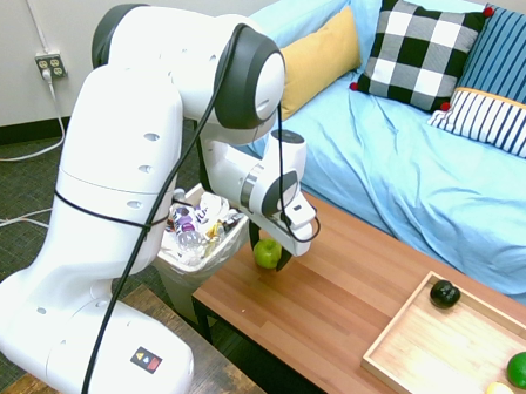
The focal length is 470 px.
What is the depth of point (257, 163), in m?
0.88
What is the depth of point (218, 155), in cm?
83.2
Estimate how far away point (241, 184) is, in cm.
86.8
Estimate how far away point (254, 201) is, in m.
0.87
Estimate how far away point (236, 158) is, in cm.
88.5
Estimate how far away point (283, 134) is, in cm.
91.0
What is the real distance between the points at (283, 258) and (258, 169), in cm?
27.8
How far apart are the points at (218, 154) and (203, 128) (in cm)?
7.3
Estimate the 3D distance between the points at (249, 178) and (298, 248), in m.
0.22
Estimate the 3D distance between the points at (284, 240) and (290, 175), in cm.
19.9
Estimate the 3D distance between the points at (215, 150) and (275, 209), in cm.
15.7
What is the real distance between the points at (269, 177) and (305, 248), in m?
0.23
